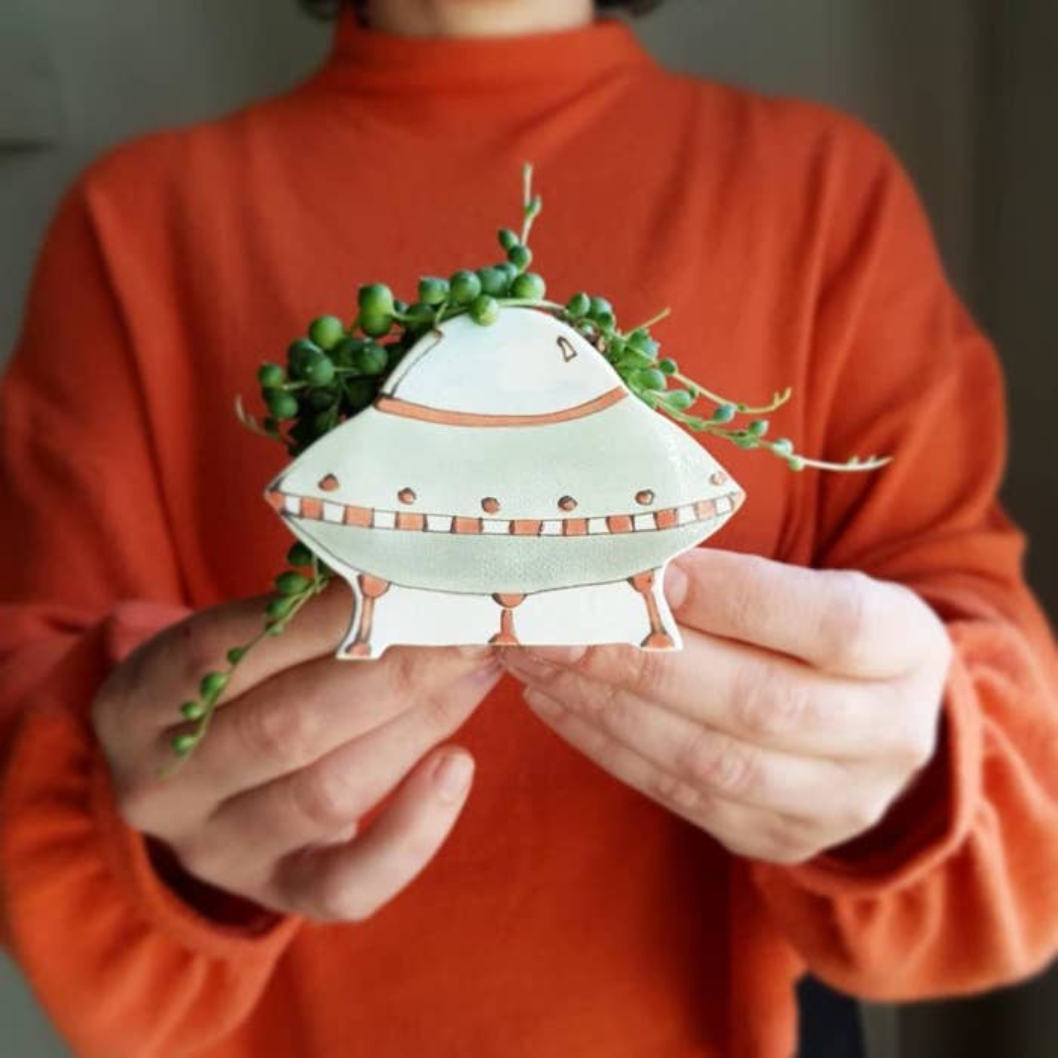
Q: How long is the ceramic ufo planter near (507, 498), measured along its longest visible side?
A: About 115mm
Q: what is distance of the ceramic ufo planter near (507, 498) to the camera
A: About 418mm
